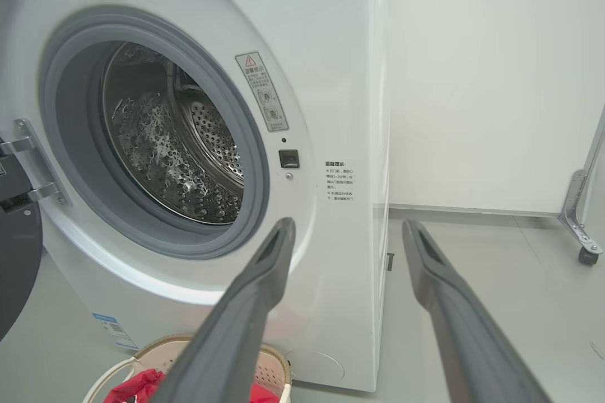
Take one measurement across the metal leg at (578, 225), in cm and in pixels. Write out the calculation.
Physical size ~ 24.1 cm
Endpoints: (570, 181), (586, 263)
Apparent size = sqrt((586 - 570)**2 + (263 - 181)**2) = 84 px
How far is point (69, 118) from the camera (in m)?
0.34
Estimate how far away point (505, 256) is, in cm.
77.8
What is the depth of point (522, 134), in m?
0.76
